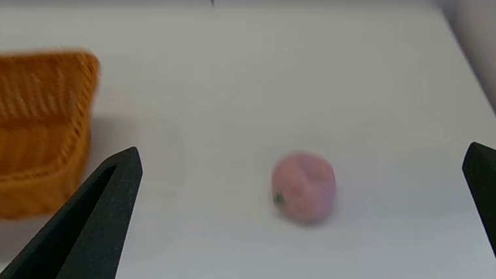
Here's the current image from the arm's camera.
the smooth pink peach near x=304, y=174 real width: 6.8cm.
